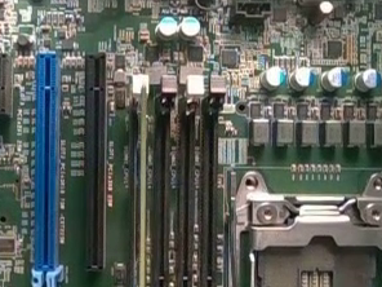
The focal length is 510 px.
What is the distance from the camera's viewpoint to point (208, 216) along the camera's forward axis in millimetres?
221

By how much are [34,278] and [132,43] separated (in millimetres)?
108

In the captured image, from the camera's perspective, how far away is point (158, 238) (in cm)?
21.7

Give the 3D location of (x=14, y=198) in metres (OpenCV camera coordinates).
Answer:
(-0.076, 0.024, 0.211)

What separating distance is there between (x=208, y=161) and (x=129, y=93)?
0.045m

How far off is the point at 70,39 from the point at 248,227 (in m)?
0.111

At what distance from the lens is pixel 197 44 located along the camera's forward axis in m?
0.226

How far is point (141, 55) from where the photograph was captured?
8.73 inches

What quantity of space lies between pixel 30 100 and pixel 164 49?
62 millimetres

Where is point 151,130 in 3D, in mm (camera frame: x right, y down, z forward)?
(-17, -6, 219)

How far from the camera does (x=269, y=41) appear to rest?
230mm

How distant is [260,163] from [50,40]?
0.345 ft

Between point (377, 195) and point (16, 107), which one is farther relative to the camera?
point (377, 195)

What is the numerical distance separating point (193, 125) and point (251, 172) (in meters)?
0.033

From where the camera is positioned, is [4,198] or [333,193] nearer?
[4,198]

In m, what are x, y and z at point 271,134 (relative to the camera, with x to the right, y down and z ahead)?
(0.034, -0.003, 0.228)

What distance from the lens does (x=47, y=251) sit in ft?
0.672

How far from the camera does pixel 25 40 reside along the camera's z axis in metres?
0.212

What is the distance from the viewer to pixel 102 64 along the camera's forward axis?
21.2 cm

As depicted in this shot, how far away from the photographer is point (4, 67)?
0.204 m
